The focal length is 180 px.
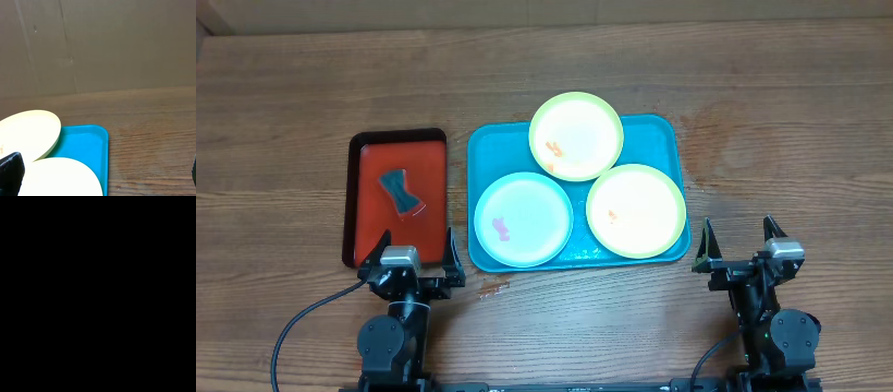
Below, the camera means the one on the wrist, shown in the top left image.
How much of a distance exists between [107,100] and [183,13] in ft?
1.123

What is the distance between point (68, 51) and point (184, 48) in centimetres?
37.2

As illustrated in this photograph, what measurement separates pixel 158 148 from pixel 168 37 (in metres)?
0.354

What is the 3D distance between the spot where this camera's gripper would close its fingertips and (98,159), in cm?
25.8

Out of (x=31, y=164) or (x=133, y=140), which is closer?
(x=31, y=164)

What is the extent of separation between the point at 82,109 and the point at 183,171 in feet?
1.070

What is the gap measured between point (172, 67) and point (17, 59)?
53.0cm

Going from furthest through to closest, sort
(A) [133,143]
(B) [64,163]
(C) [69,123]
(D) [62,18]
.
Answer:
(D) [62,18] → (C) [69,123] → (A) [133,143] → (B) [64,163]

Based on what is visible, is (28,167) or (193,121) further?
(193,121)

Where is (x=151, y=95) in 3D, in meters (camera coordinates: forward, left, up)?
(0.554, -0.169, 0.008)

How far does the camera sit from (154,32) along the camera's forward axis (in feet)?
1.736

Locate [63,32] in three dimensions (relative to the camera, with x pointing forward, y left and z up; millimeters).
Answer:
(567, 107, 207)

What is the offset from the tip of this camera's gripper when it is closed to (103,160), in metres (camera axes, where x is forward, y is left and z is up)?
(0.236, -0.006, -0.082)

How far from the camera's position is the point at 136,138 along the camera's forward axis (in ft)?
1.248

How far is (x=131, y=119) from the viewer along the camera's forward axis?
44.8cm

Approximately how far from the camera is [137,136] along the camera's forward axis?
0.385 m

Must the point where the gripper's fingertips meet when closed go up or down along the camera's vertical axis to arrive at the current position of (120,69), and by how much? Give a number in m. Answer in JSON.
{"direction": "up", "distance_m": 0.129}

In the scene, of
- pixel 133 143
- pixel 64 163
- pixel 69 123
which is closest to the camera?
pixel 64 163

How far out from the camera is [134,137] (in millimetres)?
385

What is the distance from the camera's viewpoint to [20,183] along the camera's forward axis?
9.5 centimetres

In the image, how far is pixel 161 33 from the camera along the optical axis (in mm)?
528

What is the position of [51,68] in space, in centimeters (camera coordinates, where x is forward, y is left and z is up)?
(62.6, 16.1, 10.4)

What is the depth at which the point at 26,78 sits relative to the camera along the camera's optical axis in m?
0.655

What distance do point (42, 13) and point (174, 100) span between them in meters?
0.482

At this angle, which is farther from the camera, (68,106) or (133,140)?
(68,106)

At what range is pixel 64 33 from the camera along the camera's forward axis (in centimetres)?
56.9

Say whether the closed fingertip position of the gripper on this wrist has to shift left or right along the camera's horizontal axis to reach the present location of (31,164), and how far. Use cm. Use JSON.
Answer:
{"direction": "left", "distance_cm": 12.2}
